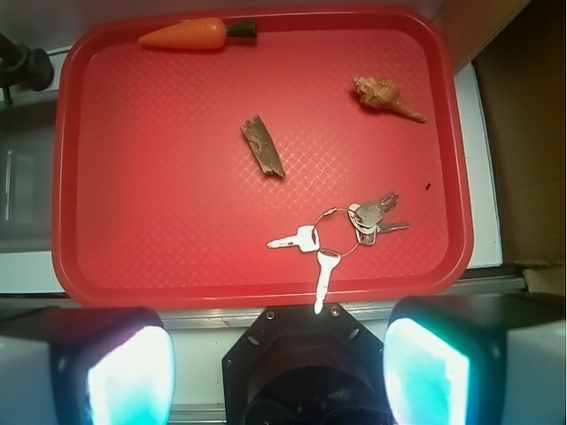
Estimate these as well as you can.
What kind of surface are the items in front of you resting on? A red textured tray
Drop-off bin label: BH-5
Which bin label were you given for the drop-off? BH-5
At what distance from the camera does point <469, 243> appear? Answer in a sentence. The picture puts point <469, 243> at a depth of 272 millimeters.
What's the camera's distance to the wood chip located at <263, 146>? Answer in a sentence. The depth of the wood chip located at <263, 146> is 286 millimeters.
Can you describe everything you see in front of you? I'm looking down at a red tray with a raised rim. On it are an orange carrot-shaped item with a dark green end, a spiky tan shell, a rough brown piece of wood or bark, and a ring of keys, two of which have white heads. Parts of my gripper show along the bottom, with bright bluish-white glows on both sides.
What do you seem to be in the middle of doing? I seem to be positioned over a tray of small objects, perhaps to pick one up, though nothing is in my grip yet.
